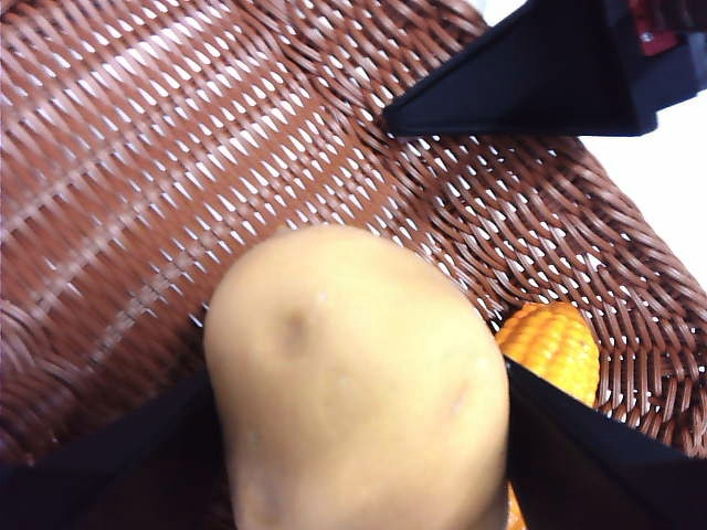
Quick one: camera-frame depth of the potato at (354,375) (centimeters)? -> 8.4 centimeters
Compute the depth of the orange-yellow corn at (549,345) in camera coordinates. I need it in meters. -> 0.179 meters
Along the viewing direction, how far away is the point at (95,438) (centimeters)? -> 8.6 centimeters
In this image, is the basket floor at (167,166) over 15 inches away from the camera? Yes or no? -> no
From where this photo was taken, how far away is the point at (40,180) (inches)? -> 6.1 inches
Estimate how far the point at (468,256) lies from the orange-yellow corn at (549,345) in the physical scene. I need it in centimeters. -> 5.5 centimeters
